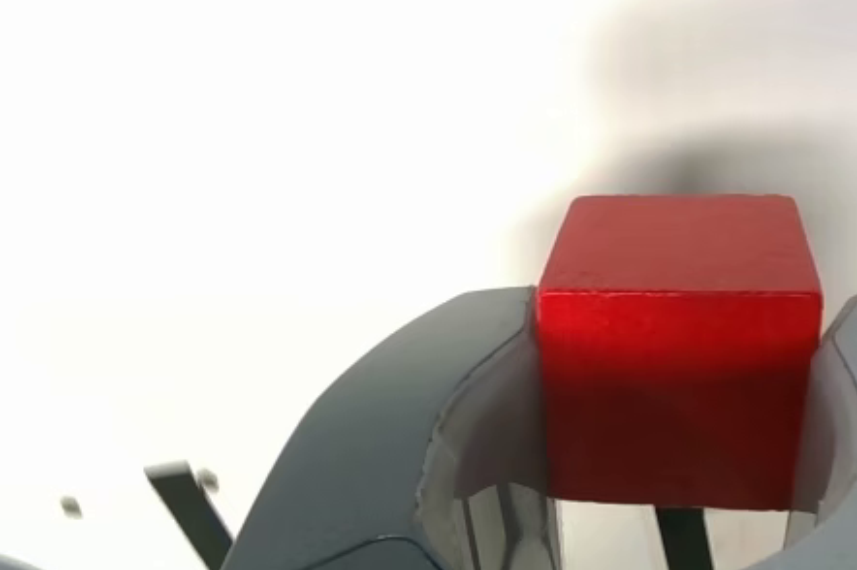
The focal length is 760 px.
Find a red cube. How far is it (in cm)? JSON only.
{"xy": [677, 301], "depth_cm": 10.3}
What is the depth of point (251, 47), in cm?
21.1
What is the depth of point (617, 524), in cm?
29.2
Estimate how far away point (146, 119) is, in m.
0.223
